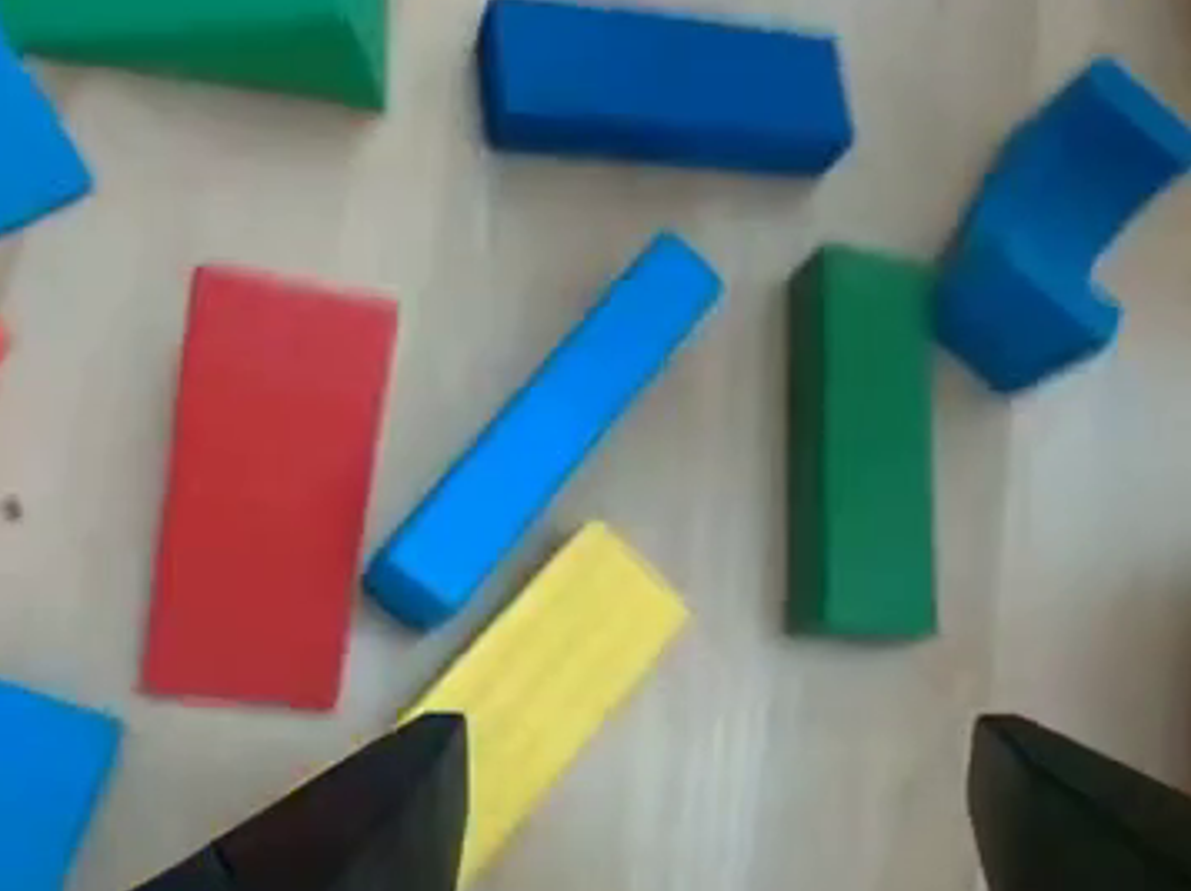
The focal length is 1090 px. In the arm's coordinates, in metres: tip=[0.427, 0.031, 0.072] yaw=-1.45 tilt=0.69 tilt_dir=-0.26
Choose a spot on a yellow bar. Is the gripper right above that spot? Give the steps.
Yellow bar: pixel (555, 685)
Going straight down, the gripper lands at: (569, 787)
Offset right in the picture ≈ -0.003 m
Offset up in the picture ≈ 0.015 m
Picture right, in the arm's axes = (cos(yaw), sin(yaw)) = (cos(-1.45), sin(-1.45)) = (0.121, -0.993)
Picture up, in the arm's axes = (-sin(yaw), cos(yaw)) = (0.993, 0.121)
Move = offset right × picture right + offset up × picture up = -0.003 × (0.121, -0.993) + 0.015 × (0.993, 0.121) = (0.015, 0.005) m
Goal = tip + move = (0.427, 0.031) + (0.015, 0.005) = (0.442, 0.036) m
Distance to move = √(0.015² + 0.005²) = 0.016 m
Lined up (within 0.02 m)? 0.016 < 0.02, so yes
